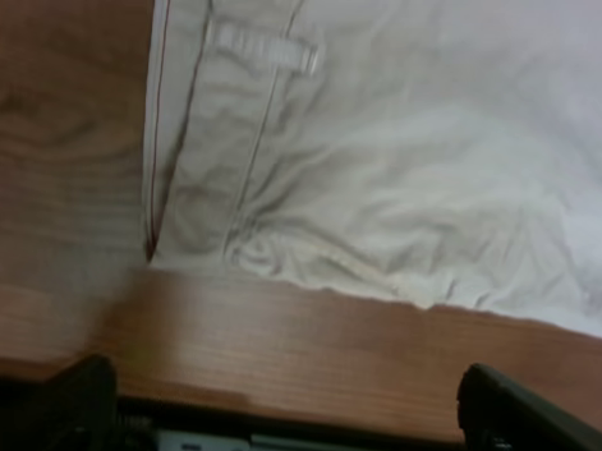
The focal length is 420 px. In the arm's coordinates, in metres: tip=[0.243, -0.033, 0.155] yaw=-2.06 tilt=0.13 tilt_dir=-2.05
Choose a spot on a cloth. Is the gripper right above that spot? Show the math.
Cloth: pixel (432, 151)
Where the gripper would land: (255, 172)
Gap right in the picture ≈ 0.103 m
Gap up in the picture ≈ 0.009 m
Picture right, in the arm's axes = (cos(yaw), sin(yaw)) = (cos(-2.06), sin(-2.06)) = (-0.470, -0.883)
Picture up, in the arm's axes = (-sin(yaw), cos(yaw)) = (0.883, -0.470)
Move = gap right · picture right + gap up · picture up = 0.103 · (-0.470, -0.883) + 0.009 · (0.883, -0.470) = (-0.040, -0.095) m
Goal = tip + move = (0.243, -0.033) + (-0.040, -0.095) = (0.203, -0.128) m
Distance to move = √((-0.040)² + (-0.095)²) = 0.103 m
Lined up (within 0.02 m)? 0.103 ≥ 0.02, so no
